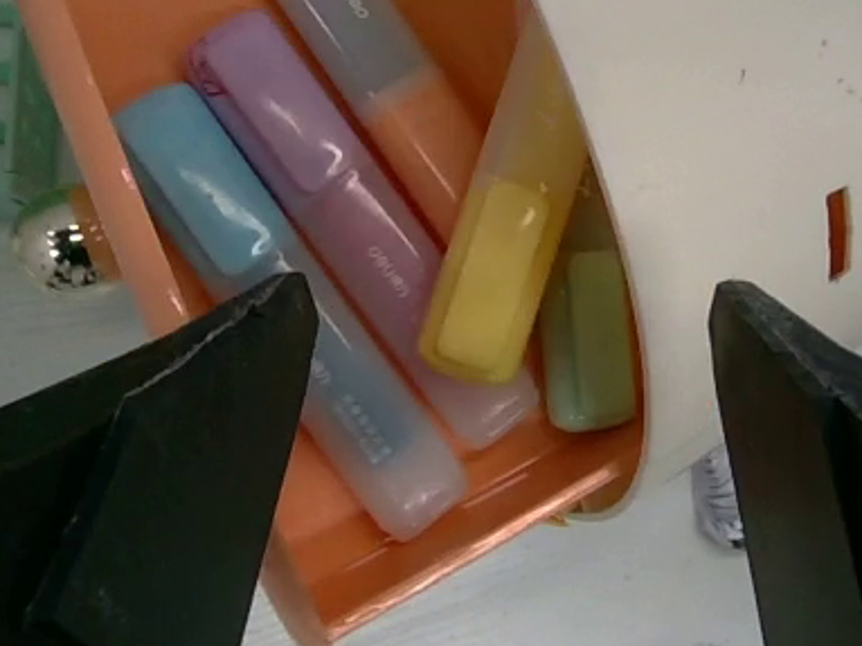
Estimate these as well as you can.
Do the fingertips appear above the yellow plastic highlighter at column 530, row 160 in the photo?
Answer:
no
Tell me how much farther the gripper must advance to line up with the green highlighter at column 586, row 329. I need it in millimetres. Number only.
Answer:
30
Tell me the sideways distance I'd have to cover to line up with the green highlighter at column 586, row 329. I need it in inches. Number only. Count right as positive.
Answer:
0.6
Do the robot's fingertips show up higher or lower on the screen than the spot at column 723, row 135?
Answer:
lower
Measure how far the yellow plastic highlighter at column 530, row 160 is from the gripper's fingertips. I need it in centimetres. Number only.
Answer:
5.2
